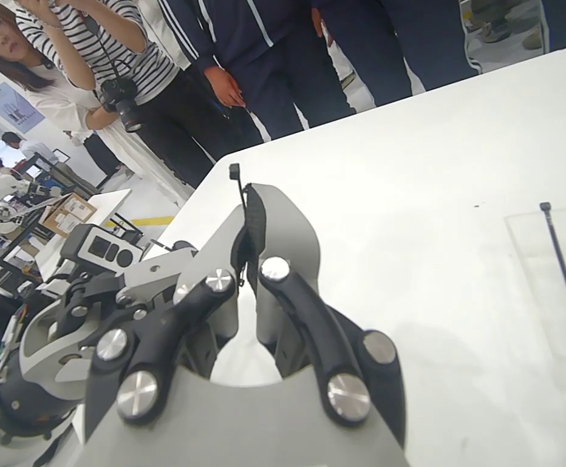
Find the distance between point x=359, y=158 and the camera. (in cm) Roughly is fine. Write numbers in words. thirty-eight centimetres
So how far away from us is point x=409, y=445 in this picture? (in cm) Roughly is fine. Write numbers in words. nineteen centimetres
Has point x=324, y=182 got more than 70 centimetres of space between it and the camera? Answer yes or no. no
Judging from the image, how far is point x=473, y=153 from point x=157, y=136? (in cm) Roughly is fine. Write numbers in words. one hundred nine centimetres
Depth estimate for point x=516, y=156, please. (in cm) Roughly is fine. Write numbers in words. twenty-six centimetres
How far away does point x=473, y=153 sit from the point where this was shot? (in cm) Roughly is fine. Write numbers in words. twenty-eight centimetres
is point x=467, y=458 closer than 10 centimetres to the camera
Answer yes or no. no
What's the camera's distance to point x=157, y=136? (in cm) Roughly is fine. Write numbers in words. one hundred four centimetres
